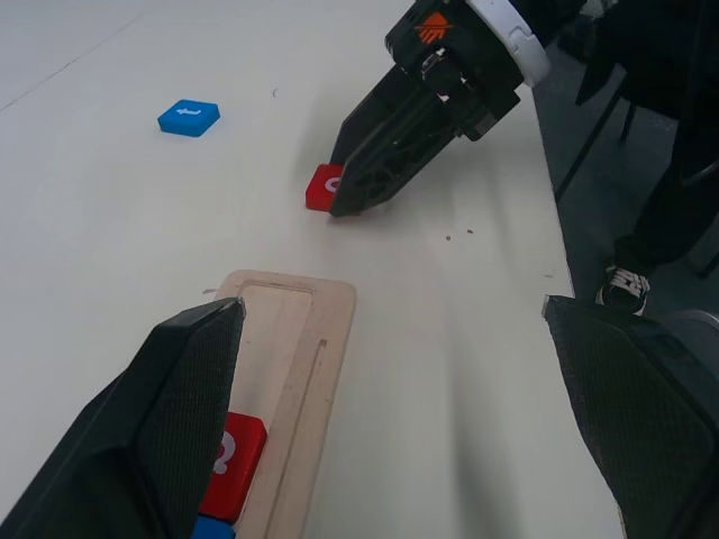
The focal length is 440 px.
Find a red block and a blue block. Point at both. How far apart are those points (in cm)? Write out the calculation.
Red block: at (326, 180), depth ≈ 24.1 cm
Blue block: at (191, 118), depth ≈ 29.2 cm
Difference in the image plane ≈ 10.7 cm
Depth difference = 29.2 - 24.1 = 5.1 cm
Straight-line distance = √(difference in the image plane² + depth difference²) = √(10.7² + 5.1²) = 11.9 cm
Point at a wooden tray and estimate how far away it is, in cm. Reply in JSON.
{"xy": [298, 322], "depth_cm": 18.2}
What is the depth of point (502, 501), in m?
0.138
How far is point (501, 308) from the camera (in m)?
0.191
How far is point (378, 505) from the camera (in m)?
0.138
